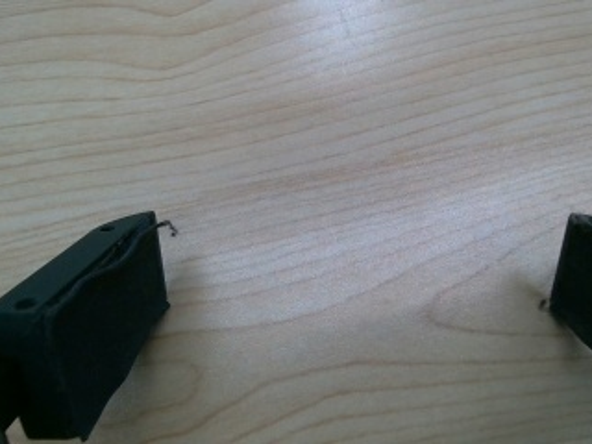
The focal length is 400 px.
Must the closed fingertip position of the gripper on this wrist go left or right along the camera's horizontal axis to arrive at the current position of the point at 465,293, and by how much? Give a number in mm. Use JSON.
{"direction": "right", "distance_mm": 26}

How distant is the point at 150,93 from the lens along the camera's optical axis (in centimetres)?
12.7

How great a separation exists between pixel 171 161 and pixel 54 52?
0.206ft

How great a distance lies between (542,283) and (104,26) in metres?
0.158

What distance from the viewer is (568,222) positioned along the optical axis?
77 millimetres

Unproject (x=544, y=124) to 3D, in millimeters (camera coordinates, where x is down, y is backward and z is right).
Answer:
(-29, -114, 73)

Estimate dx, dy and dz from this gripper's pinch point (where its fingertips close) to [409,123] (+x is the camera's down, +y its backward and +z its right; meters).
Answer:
(-0.031, -0.006, 0.018)

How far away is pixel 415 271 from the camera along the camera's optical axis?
99 mm

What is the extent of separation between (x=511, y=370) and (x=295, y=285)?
0.053m

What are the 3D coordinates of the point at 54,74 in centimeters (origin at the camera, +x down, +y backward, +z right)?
(-4.7, -13.3, -7.8)

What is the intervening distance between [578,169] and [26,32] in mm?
181

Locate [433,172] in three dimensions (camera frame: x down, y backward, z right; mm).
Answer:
(-14, -110, 38)

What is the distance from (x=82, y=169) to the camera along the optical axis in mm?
117

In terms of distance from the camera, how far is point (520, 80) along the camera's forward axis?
0.121 m

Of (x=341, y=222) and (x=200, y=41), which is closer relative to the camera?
(x=341, y=222)

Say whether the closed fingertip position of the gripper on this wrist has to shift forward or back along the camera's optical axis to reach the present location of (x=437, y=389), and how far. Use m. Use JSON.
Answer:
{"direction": "back", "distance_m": 0.023}

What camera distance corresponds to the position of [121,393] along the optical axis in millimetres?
93

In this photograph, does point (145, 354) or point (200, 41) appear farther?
point (200, 41)

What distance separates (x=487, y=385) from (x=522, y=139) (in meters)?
0.069

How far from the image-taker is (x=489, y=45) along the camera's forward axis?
128 mm

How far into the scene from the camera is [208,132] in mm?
120

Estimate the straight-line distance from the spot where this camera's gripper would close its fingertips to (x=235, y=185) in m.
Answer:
0.034

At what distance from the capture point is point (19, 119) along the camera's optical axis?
4.97 inches

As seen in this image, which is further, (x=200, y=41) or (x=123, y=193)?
(x=200, y=41)

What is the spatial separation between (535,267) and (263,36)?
0.357ft
